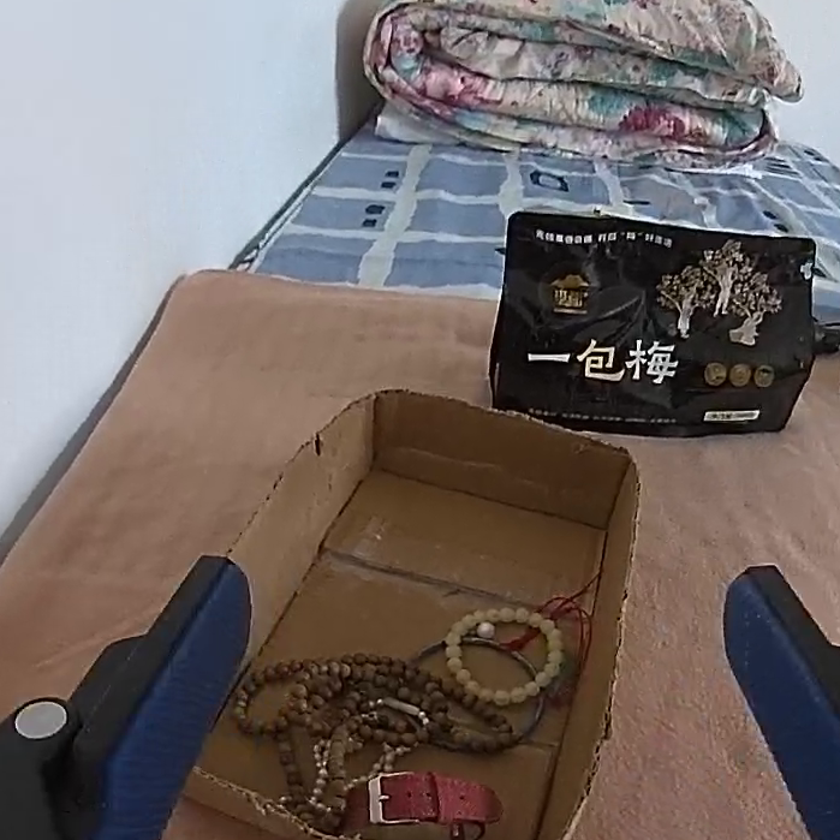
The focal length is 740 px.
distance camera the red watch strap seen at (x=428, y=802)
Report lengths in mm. 231 mm.
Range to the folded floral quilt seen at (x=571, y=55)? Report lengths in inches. 44.9 in or so.
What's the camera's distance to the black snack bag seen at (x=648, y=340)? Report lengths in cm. Depth: 52.0 cm.
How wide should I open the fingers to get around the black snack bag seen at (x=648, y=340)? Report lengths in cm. About 15.4 cm.
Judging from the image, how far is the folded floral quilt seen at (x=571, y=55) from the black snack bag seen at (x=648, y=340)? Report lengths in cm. Approximately 79.9 cm.
